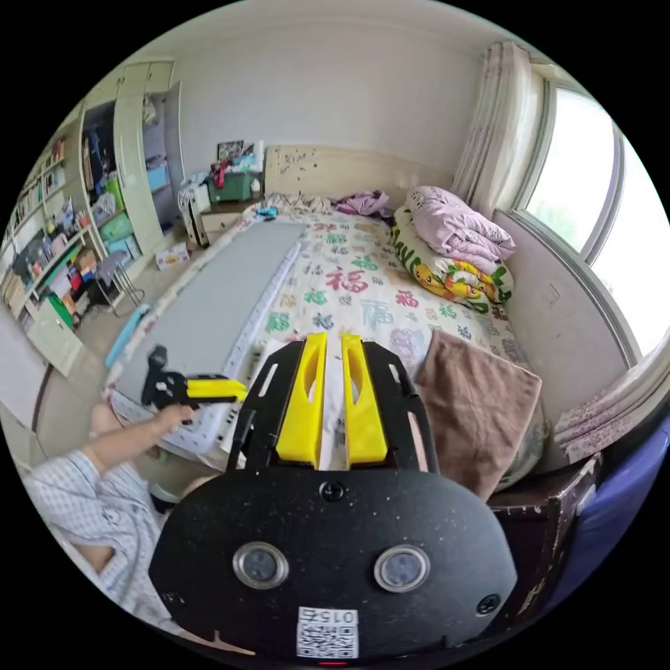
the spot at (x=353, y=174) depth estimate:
1.46 m
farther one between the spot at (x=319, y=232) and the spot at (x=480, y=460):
The spot at (x=319, y=232)
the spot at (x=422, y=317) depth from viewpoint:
0.81 m
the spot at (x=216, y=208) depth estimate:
1.44 m
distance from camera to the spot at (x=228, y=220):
1.43 m
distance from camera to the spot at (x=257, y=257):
0.94 m
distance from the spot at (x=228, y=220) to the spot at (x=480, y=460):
2.15 m
